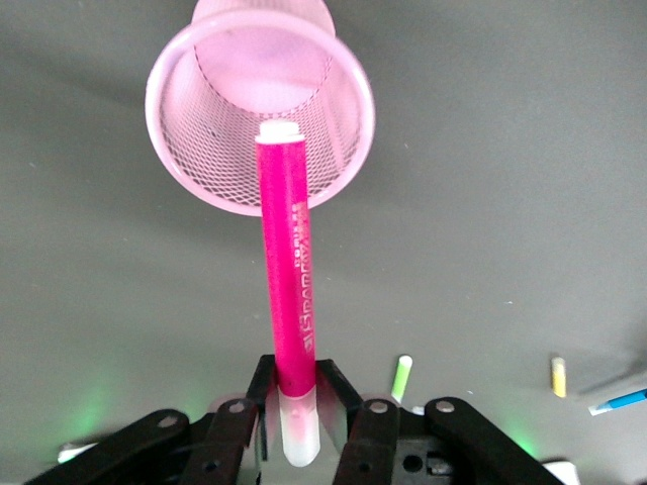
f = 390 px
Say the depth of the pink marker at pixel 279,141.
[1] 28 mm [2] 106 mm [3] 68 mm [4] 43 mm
2
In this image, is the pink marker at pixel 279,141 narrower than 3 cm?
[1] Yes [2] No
1
